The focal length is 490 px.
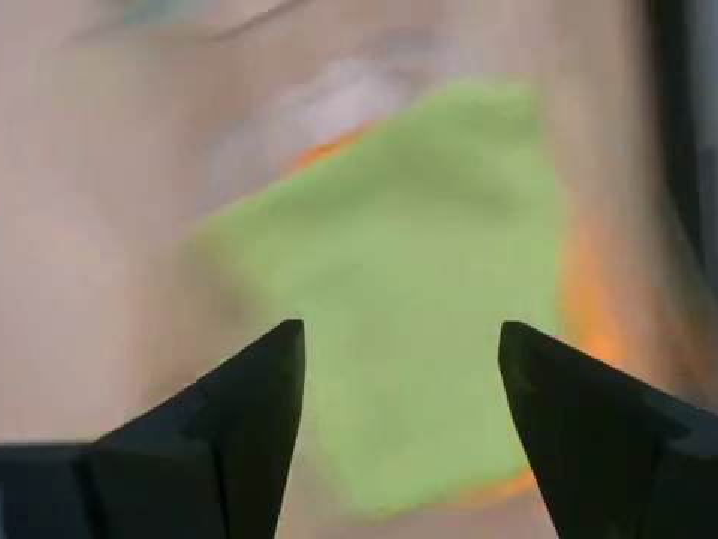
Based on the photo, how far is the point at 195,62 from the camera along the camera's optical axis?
23.6cm

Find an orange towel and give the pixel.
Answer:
[584,301]

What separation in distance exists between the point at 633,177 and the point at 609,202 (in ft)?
0.056

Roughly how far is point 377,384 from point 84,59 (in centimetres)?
21.7

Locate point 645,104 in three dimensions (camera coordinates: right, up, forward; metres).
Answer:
(0.141, 0.081, 0.237)

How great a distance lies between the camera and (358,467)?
261mm

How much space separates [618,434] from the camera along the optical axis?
0.216 ft

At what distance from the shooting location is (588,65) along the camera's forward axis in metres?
0.235

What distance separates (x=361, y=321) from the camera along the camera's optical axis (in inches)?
9.88

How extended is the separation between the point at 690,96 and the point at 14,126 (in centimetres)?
33.1

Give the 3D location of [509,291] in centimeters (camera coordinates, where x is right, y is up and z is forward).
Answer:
(7.7, -1.1, 24.8)

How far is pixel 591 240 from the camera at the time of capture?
245mm

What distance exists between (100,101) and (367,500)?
247 millimetres

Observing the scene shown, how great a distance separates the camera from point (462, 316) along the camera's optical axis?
0.250 meters

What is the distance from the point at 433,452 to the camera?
0.851 ft
